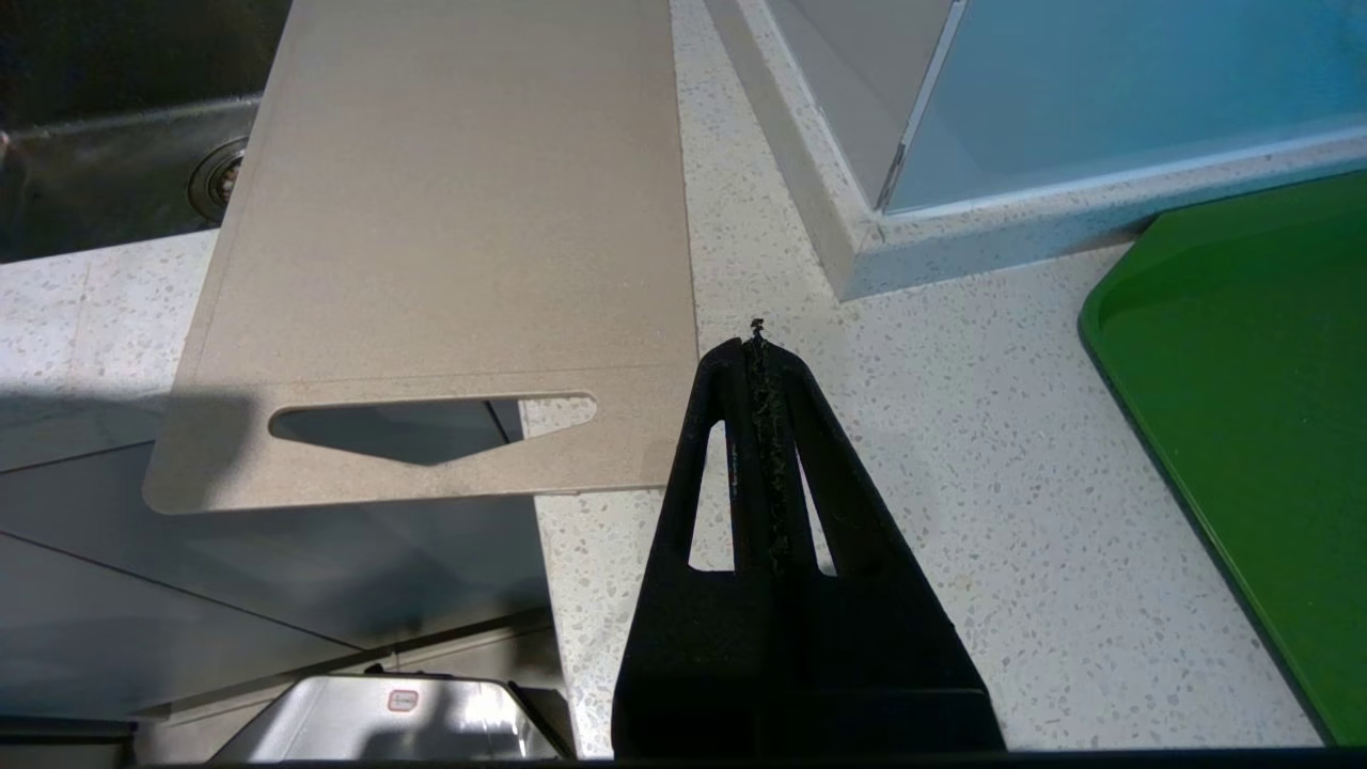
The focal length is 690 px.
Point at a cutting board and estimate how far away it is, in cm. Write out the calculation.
Location: (449, 265)
Edges: (213, 258), (686, 232)
Span in pixels = sqrt((686 - 213)^2 + (258 - 232)^2) = 474 px
Actual span ≈ 25.5 cm
Distance = focal length * actual span / span in pixels = 690 * 25.5 / 474 = 37.1 cm
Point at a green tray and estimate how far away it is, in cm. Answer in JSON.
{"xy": [1226, 308], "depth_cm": 36.9}
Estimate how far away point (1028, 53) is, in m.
0.263
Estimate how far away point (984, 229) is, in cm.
34.0
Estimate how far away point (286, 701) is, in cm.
85.3
